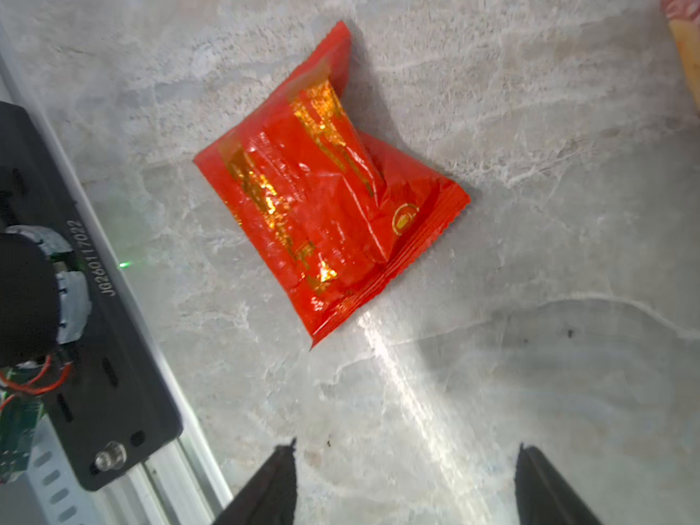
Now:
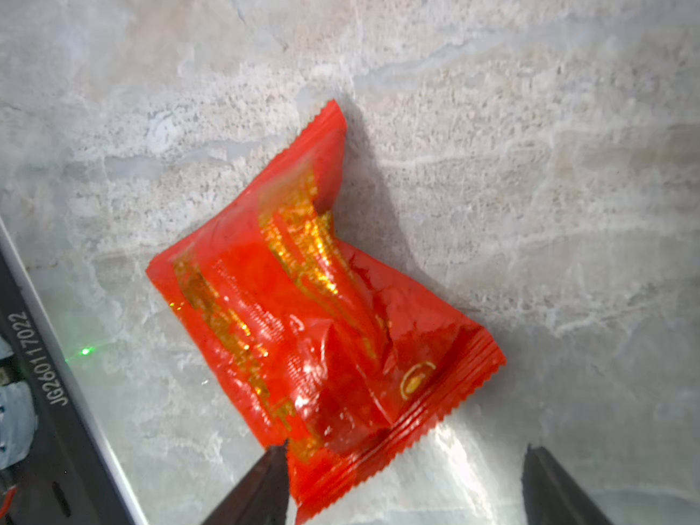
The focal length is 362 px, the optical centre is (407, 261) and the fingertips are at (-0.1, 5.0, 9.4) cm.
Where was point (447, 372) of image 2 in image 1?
[427, 216]
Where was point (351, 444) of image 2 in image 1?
[355, 278]
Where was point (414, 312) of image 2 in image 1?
[403, 168]
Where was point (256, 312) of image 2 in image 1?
[284, 173]
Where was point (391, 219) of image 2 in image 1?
[385, 111]
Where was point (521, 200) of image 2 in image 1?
[480, 87]
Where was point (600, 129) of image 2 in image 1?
[534, 30]
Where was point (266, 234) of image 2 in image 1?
[293, 108]
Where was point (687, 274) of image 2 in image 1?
[597, 130]
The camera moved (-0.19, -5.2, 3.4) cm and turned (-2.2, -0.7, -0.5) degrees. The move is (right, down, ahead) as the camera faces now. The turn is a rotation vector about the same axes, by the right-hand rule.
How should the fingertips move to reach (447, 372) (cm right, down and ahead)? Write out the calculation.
Match in image 1: (427, 216)
Lens distortion: small
With the camera's turn undone = (427, 216) rotated by (2.2, 0.7, 0.5) degrees = (432, 202)
Shift in y = 202 - 372 = -170 px
Pixels from centre = 202 - 261 = -59 px
Depth = (focal length * move down - pixels from centre * move ahead) / shift = (362 * (-5.2) - (-59) * 3.4) / (-170) = (-1882.4 - (-200.6)) / (-170) = -1681.8 / (-170) = 9.9 cm
Right of the camera ≈ 1.1 cm
Down from the camera ≈ 2.8 cm
From the fingertips = (right, down, depth) - fingertips = (1.1, 2.8, 9.9) - (-0.1, 5.0, 9.4) = (1.2, -2.2, 0.5) cm
Would the fingertips close on that exact spot? maybe
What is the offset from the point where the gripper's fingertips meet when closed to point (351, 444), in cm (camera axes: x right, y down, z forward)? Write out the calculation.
Match in image 1: (355, 278)
Lens distortion: small
With the camera's turn undone = (355, 278) rotated by (2.2, 0.7, 0.5) degrees = (359, 264)
Shift in y = 264 - 444 = -180 px
Pixels from centre = 264 - 261 = 3 px
Depth = (focal length * move down - pixels from centre * move ahead) / shift = (362 * (-5.2) - 3 * 3.4) / (-180) = (-1882.4 - 10.2) / (-180) = -1892.6 / (-180) = 10.5 cm
Right of the camera ≈ -1.6 cm
Down from the camera ≈ 5.0 cm
From the fingertips = (right, down, depth) - fingertips = (-1.6, 5.0, 10.5) - (-0.1, 5.0, 9.4) = (-1.5, 0.0, 1.1) cm
Would the fingertips close on that exact spot? maybe
